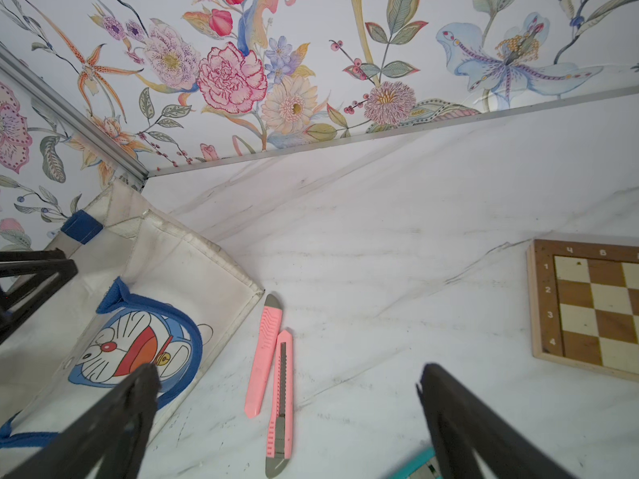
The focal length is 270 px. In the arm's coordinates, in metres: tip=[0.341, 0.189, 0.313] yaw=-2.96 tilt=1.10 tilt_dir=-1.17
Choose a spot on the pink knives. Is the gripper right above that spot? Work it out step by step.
Pink knives: pixel (263, 360)
Going straight down, the gripper lands at: (386, 411)
Gap right in the image ≈ -0.162 m
Gap up in the image ≈ 0.058 m
Image right, in the arm's axes = (cos(yaw), sin(yaw)) = (cos(-2.96), sin(-2.96)) = (-0.984, -0.181)
Image up, in the arm's axes = (-sin(yaw), cos(yaw)) = (0.181, -0.984)
Move = gap right × image right + gap up × image up = -0.162 × (-0.984, -0.181) + 0.058 × (0.181, -0.984) = (0.170, -0.028) m
Goal = tip + move = (0.341, 0.189) + (0.170, -0.028) = (0.511, 0.161) m
Length of the move = √(0.170² + (-0.028)²) = 0.172 m
Lined up (within 0.02 m)? 0.172 ≥ 0.02, so no
